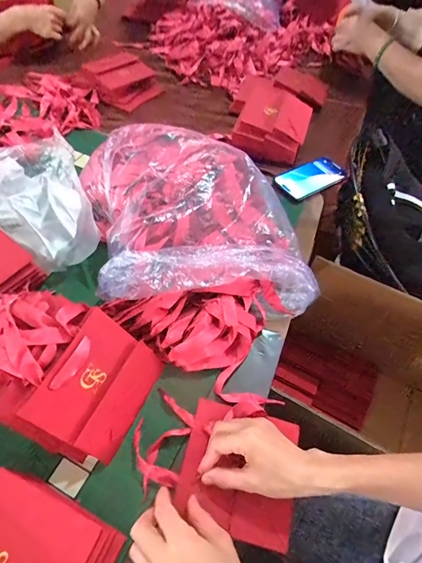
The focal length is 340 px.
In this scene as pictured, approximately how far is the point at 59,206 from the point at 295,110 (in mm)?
524

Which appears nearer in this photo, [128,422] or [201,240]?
[128,422]

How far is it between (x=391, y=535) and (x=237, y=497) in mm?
208

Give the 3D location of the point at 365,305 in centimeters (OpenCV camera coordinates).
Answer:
(34.3, 5.4, 75.5)

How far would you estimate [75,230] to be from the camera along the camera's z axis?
0.539 metres

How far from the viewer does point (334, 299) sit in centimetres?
78.7

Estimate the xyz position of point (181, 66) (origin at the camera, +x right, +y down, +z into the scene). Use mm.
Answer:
(-83, -611, 977)

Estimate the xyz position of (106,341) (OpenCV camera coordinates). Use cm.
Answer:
(-12.8, 7.3, 41.8)

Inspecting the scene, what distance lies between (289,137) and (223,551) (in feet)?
2.244

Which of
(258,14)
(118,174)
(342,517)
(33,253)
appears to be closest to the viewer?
(342,517)

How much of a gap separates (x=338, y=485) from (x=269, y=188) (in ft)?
1.370

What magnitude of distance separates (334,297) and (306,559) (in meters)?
0.503

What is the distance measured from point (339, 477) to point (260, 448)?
90mm

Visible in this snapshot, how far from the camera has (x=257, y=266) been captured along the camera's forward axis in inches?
18.99

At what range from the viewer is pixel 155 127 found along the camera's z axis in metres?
0.558

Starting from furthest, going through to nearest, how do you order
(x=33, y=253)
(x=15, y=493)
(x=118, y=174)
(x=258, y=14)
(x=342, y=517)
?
(x=258, y=14) → (x=33, y=253) → (x=118, y=174) → (x=342, y=517) → (x=15, y=493)

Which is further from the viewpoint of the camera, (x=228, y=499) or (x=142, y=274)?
(x=142, y=274)

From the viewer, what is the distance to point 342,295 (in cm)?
76.9

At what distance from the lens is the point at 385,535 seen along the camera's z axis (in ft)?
1.368

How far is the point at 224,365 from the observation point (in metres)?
0.484

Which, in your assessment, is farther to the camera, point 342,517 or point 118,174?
point 118,174

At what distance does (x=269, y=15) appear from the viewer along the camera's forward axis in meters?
1.079

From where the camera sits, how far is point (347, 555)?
1.371 ft
